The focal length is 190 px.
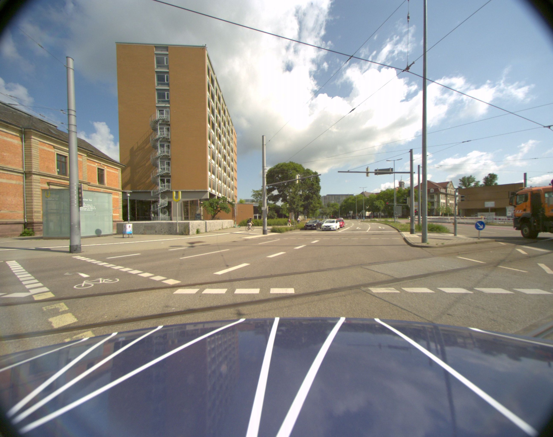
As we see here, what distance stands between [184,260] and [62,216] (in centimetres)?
1557

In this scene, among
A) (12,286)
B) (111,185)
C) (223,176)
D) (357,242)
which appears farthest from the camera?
(223,176)

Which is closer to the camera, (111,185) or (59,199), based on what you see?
(59,199)

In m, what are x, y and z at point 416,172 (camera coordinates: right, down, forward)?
(11.74, -4.05, 16.38)

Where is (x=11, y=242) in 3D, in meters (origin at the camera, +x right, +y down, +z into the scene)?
(-21.93, 1.77, 16.00)

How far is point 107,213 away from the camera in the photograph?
18829 millimetres

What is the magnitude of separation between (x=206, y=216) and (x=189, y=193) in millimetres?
6485

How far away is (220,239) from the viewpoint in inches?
683

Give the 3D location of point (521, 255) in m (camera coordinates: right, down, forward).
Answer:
(9.59, 1.38, 7.63)

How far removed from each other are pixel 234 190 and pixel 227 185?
13.6 meters

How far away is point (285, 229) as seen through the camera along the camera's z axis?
2497 centimetres

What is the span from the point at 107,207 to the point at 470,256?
87.5 feet

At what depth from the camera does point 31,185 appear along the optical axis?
19.9m

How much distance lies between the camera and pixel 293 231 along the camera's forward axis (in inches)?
1004

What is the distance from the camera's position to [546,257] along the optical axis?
7.42 meters

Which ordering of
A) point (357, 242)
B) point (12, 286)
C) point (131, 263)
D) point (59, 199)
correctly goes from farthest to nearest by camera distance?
point (59, 199)
point (357, 242)
point (131, 263)
point (12, 286)

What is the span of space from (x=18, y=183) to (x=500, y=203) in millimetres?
74031

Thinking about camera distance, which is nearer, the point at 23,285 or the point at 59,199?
the point at 23,285

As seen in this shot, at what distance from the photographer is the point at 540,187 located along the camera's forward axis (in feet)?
40.3

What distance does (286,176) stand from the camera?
60.7 metres

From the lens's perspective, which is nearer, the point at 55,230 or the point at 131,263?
the point at 131,263

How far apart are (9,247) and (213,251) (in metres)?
13.6

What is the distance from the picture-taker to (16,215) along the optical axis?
1907 centimetres
